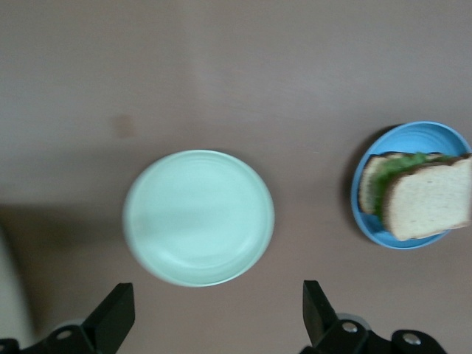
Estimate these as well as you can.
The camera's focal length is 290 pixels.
lateral delta fingertips to the plate at (199, 210)
Use a full sentence.
=> Taken left-right from the claw, the plate at (199, 210) is located 4.6 centimetres to the left.
Robot self-check: advance 10 centimetres in gripper direction; still short of the plate at (199, 210)?
=> yes
